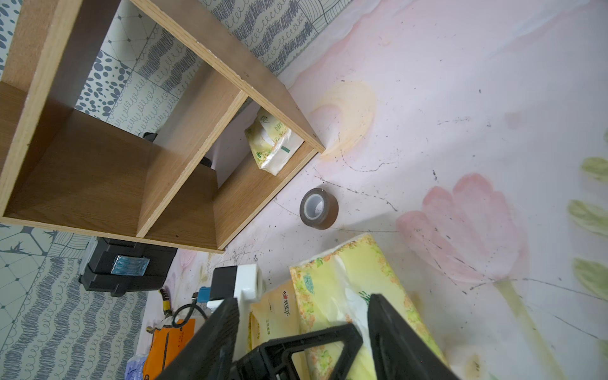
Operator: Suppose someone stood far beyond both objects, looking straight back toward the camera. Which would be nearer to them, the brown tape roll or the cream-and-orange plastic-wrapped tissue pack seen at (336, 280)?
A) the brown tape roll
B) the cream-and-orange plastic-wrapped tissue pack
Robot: A)
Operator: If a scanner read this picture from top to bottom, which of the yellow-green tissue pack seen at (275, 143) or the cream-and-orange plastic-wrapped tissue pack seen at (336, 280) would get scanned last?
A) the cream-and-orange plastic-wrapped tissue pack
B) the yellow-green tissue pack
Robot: A)
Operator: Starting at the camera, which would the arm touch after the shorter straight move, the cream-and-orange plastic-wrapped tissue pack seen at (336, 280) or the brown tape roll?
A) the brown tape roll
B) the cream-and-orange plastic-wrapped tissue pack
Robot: B)
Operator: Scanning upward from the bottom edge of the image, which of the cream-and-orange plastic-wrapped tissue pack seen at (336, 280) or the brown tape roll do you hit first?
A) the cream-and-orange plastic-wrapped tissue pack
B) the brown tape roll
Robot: A)
